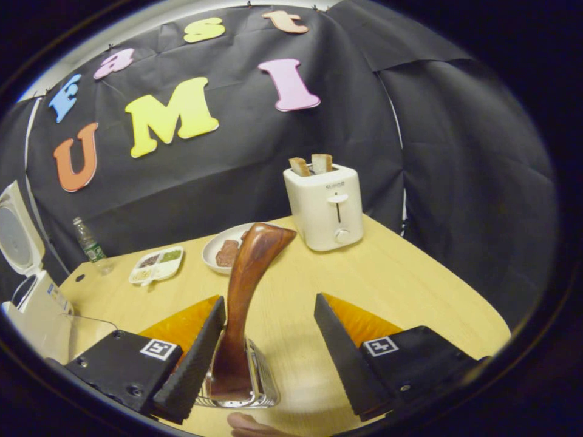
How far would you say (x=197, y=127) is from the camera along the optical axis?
54.7cm

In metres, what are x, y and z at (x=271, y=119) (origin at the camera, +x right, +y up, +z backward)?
(-0.058, 0.396, -0.597)

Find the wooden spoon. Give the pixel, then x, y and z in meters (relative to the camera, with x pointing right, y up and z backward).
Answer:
(240, 303), at (-0.028, -0.057, -0.100)

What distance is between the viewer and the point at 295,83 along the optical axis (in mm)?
556

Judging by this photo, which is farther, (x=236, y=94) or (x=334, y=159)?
(x=334, y=159)

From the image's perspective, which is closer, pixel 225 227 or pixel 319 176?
pixel 319 176

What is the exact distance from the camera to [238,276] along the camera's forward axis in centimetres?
9.9

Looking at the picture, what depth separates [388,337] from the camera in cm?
6.9

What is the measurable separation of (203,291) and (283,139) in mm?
595

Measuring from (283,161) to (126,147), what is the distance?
2.043ft

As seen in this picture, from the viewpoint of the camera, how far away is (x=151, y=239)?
0.609m

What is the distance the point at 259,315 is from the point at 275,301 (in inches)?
1.52

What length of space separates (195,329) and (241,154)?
2.093ft

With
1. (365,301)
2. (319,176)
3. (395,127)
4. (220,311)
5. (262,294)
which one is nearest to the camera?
(220,311)

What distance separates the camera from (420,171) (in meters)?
0.656

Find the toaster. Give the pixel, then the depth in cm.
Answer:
[325,206], 33.8 cm

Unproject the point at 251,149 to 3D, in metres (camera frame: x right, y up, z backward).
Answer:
(-0.134, 0.275, -0.620)

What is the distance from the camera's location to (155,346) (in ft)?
0.167

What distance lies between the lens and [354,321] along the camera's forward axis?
0.098 meters
